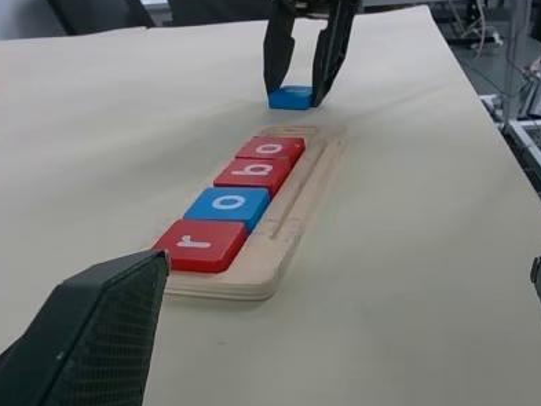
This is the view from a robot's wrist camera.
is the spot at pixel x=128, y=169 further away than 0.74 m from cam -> nope
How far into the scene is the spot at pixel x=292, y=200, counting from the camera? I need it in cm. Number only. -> 24
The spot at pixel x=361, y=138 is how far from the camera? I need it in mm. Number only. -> 315
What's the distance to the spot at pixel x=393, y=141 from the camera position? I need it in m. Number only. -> 0.31
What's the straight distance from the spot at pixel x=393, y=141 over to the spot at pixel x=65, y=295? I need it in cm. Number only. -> 26
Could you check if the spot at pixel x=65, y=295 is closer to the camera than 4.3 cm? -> nope
